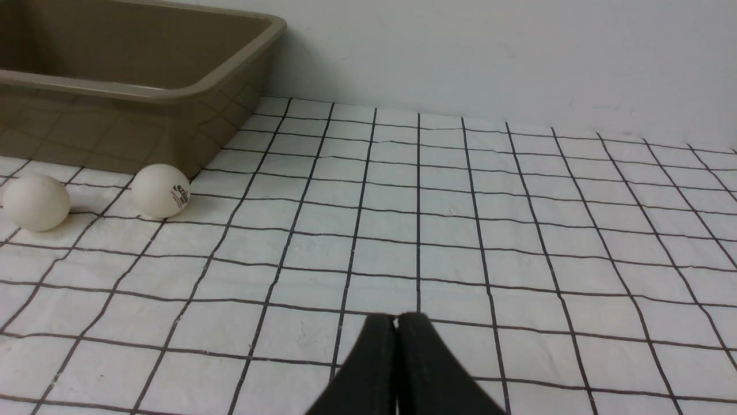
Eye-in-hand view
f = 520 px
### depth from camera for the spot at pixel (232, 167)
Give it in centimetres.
The camera is 46.7 cm from the spot at pixel (232, 167).

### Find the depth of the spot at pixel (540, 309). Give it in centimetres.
The spot at pixel (540, 309) sits about 34.6 cm away.

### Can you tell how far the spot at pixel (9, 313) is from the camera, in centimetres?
Looks like 31.3 cm.

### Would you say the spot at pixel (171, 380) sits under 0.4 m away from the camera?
yes

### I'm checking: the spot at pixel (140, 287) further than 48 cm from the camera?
no

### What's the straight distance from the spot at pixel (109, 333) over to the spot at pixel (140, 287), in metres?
I get 0.040 m.

